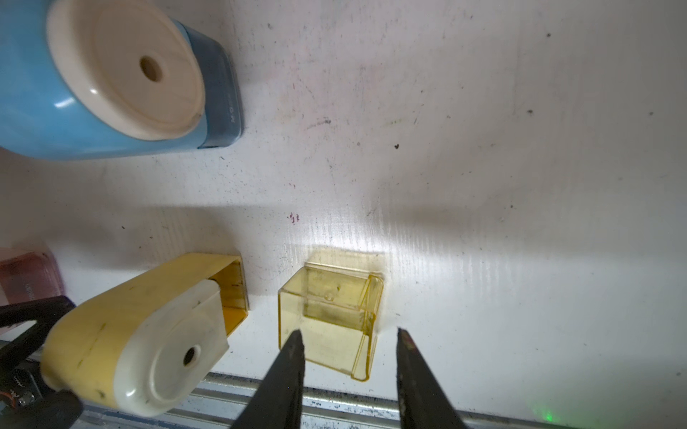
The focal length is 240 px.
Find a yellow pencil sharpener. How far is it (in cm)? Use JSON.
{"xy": [134, 347], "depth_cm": 10.5}
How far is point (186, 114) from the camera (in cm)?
10.5
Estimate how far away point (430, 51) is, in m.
0.12
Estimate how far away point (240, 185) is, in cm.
16.0
